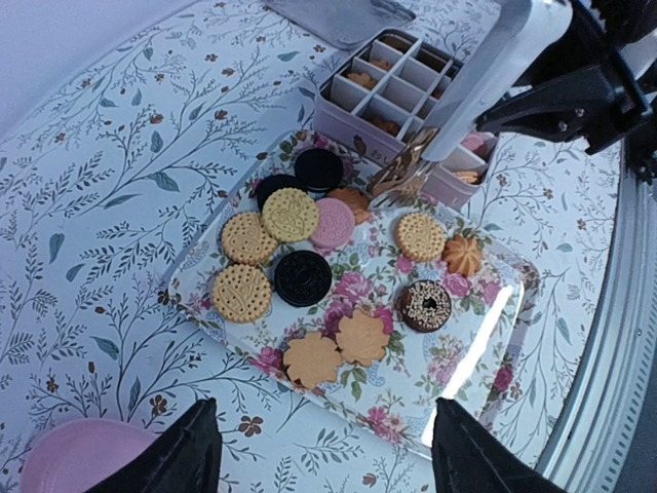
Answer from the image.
depth of the spot at [164, 127]: 33.7 centimetres
the pink divided box located at [339, 115] to the spot at [87, 374] dist: 32.0 centimetres
measured distance the spot at [563, 133] to the dozen small round cookies located at [290, 215]: 21.5 centimetres
viewer distance to the dozen small round cookies located at [290, 215]: 29.0 centimetres
the pink divided box located at [339, 115] z-depth: 30.7 centimetres
